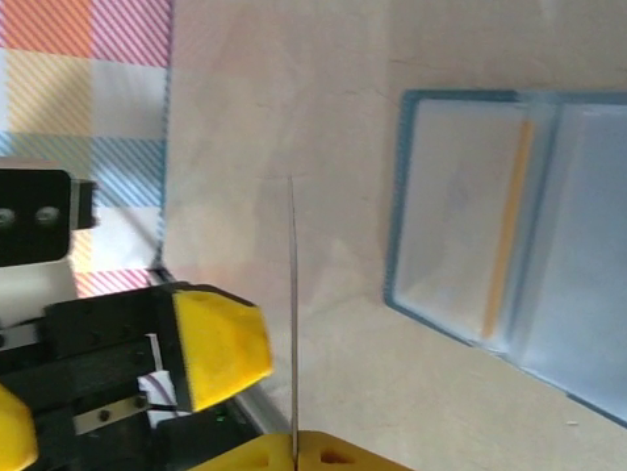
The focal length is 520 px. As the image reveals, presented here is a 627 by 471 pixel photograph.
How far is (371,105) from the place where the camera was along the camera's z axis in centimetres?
28.1

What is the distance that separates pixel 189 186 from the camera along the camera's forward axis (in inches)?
21.06

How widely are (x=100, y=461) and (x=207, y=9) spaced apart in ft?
1.284

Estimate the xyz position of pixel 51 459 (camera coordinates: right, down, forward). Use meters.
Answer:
(-0.109, 0.093, 0.204)

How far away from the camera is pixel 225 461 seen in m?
0.076

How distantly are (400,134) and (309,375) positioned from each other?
0.172 metres

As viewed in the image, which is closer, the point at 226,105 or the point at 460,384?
the point at 460,384

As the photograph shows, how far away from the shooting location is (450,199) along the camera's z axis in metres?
0.220

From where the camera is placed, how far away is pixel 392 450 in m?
0.272

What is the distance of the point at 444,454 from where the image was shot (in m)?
0.239

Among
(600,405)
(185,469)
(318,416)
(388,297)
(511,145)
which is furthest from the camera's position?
(185,469)

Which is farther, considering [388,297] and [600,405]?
[388,297]

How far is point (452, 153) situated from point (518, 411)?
10.7 centimetres

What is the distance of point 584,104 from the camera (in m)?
0.174

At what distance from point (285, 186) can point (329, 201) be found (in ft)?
0.180

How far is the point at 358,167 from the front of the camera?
0.291 meters

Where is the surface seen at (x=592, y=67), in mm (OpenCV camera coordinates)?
(93, -56, 181)

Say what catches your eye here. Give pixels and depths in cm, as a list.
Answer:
- orange card [508, 226]: 19.7 cm
